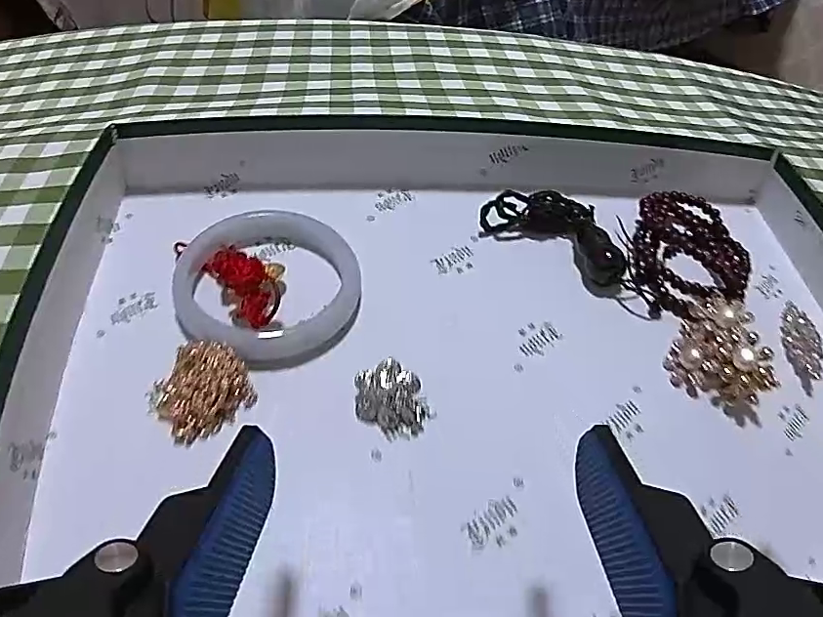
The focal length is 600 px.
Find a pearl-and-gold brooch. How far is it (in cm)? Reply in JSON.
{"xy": [720, 357], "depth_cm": 20.2}
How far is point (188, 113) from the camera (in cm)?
32.4
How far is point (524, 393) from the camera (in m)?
0.202
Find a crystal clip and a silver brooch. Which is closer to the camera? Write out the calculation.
Crystal clip: pixel (801, 343), depth ≈ 22.2 cm
Silver brooch: pixel (390, 396), depth ≈ 18.8 cm
Compare the depths: 18.8 < 22.2
Answer: silver brooch
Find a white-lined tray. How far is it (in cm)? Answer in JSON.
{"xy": [330, 157], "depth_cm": 25.6}
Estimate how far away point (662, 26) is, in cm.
91.2
